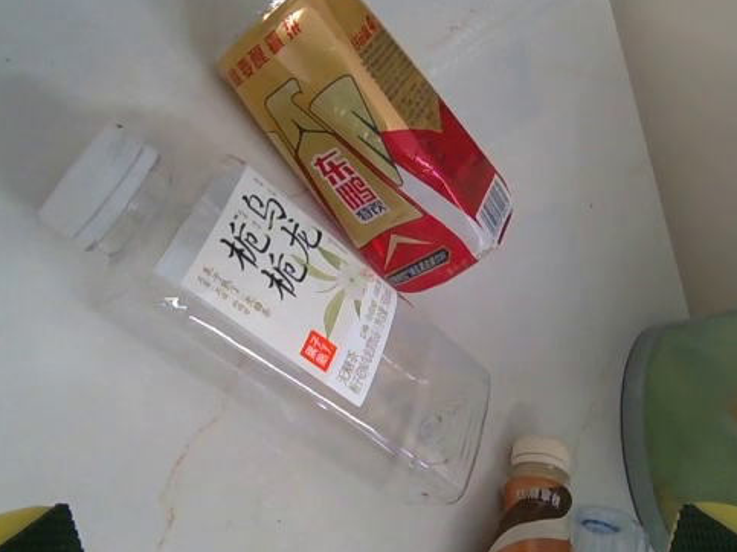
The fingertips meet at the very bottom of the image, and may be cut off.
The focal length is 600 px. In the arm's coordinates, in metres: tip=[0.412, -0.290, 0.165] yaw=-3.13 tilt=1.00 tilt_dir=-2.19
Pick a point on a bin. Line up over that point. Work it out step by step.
Bin: pixel (727, 406)
Where the gripper would land: (74, 514)
Gap right in the image ≈ 0.413 m
Gap up in the image ≈ 0.064 m
Image right, in the arm's axes = (cos(yaw), sin(yaw)) = (cos(-3.13), sin(-3.13)) = (-1.000, -0.012)
Image up, in the arm's axes = (-sin(yaw), cos(yaw)) = (0.012, -1.000)
Move = gap right × image right + gap up × image up = 0.413 × (-1.000, -0.012) + 0.064 × (0.012, -1.000) = (-0.412, -0.069) m
Goal = tip + move = (0.412, -0.290) + (-0.412, -0.069) = (0.000, -0.359) m
Distance to move = √((-0.412)² + (-0.069)²) = 0.418 m
Lined up before the move (within 0.02 m)? 0.418 ≥ 0.02, so no
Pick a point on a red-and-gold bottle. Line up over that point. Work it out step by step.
Red-and-gold bottle: pixel (368, 130)
Where the gripper would land: (74, 514)
Gap right in the image ≈ 0.076 m
Gap up in the image ≈ 0.147 m
Image right, in the arm's axes = (cos(yaw), sin(yaw)) = (cos(-3.13), sin(-3.13)) = (-1.000, -0.012)
Image up, in the arm's axes = (-sin(yaw), cos(yaw)) = (0.012, -1.000)
Move = gap right × image right + gap up × image up = 0.076 × (-1.000, -0.012) + 0.147 × (0.012, -1.000) = (-0.074, -0.148) m
Goal = tip + move = (0.412, -0.290) + (-0.074, -0.148) = (0.338, -0.438) m
Distance to move = √((-0.074)² + (-0.148)²) = 0.165 m
Lined up before the move (within 0.02 m)? 0.165 ≥ 0.02, so no
